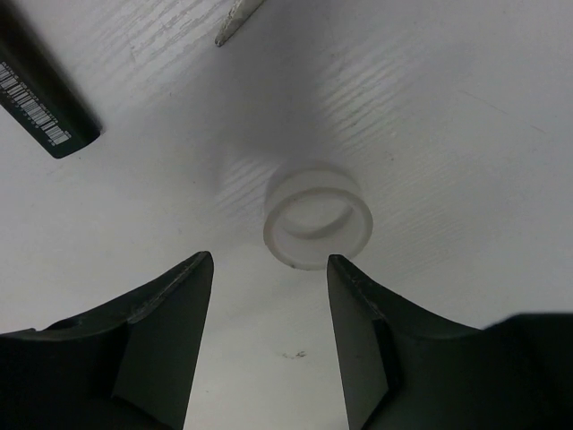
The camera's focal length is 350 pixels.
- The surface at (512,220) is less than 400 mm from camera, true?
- yes
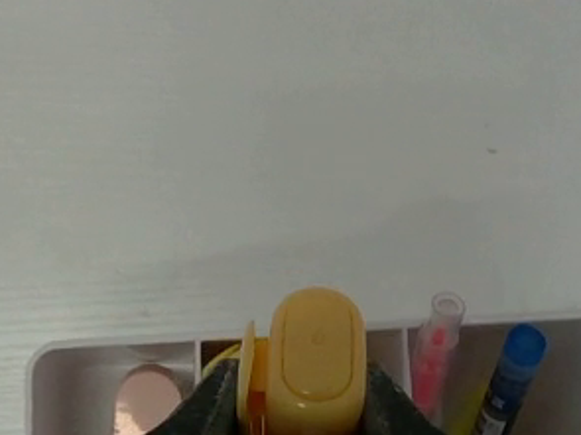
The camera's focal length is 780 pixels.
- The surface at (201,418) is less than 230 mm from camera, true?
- yes
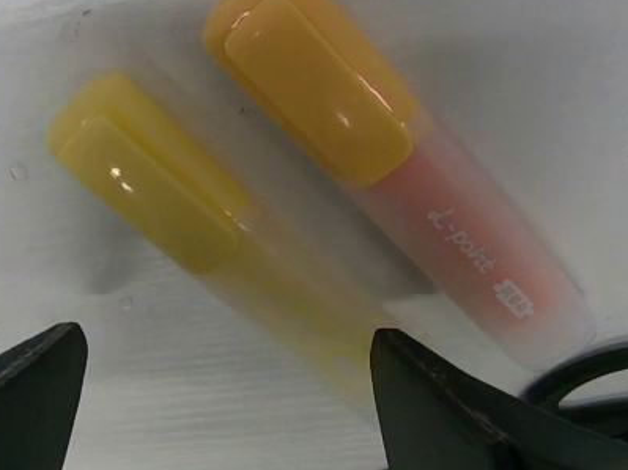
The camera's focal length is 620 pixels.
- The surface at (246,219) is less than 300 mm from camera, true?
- yes
